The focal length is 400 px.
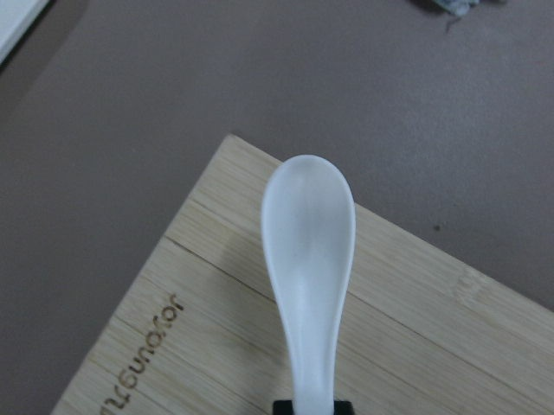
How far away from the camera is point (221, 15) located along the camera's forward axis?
0.242 meters

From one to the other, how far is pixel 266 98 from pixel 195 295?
117 millimetres

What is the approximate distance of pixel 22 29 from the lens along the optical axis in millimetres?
240

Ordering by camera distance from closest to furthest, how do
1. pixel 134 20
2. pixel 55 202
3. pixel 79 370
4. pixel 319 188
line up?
pixel 319 188 < pixel 79 370 < pixel 55 202 < pixel 134 20

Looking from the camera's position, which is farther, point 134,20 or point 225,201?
point 134,20

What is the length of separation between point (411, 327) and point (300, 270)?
0.073 meters

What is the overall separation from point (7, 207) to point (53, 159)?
0.036 meters

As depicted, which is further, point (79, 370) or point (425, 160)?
point (425, 160)

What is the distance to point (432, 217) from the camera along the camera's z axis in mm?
218

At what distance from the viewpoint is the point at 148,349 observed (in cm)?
19.2

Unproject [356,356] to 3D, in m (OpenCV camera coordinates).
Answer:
(0.037, 0.071, 0.190)

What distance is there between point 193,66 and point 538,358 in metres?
0.238

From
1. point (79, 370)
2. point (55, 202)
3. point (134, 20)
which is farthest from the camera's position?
point (134, 20)

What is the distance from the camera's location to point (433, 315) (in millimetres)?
193

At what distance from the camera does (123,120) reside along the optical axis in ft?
0.755

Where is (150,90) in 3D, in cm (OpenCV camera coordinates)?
(-7.5, -6.8, 23.3)

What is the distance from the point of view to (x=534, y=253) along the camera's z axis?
0.214 meters

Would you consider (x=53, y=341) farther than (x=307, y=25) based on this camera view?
No

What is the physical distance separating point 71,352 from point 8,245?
6.9 cm

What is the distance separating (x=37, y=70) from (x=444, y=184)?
0.245m

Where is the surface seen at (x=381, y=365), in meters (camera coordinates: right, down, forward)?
(0.049, 0.075, 0.189)

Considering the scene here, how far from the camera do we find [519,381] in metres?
0.187

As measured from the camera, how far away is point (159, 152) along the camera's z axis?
22.6cm
